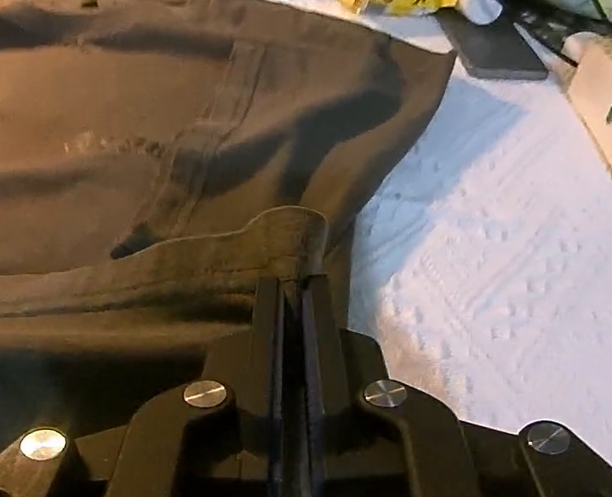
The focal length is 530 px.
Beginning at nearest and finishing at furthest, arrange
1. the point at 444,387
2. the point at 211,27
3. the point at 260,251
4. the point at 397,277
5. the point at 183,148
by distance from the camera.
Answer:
the point at 260,251, the point at 444,387, the point at 397,277, the point at 183,148, the point at 211,27

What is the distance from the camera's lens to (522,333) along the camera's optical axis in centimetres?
20.8

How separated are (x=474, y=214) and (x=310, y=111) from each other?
0.321ft

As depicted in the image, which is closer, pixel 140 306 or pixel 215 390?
pixel 215 390

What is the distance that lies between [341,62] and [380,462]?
0.266 m

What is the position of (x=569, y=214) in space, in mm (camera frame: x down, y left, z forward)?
(-13, -138, 252)

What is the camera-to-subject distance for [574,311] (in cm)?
21.5

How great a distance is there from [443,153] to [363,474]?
0.755 ft

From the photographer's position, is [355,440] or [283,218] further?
[283,218]

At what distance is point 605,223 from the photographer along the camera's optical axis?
24.9 cm

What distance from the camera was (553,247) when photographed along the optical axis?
0.238 m

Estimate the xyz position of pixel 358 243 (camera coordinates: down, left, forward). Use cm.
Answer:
(-0.2, -2.3, 23.2)

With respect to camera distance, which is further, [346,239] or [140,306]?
[346,239]

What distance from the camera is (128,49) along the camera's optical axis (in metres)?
0.313

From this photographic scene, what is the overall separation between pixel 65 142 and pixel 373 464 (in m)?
0.247

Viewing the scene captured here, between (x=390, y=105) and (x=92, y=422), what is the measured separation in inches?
8.50

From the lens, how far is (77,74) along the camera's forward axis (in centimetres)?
29.6

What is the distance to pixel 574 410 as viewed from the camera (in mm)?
185

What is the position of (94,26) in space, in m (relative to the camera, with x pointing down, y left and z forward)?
(-0.148, 0.146, 0.317)

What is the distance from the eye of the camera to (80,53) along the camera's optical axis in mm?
310

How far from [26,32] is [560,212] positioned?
36.1 cm

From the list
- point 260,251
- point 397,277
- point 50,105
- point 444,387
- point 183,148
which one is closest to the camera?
point 260,251

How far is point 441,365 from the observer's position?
0.646 ft
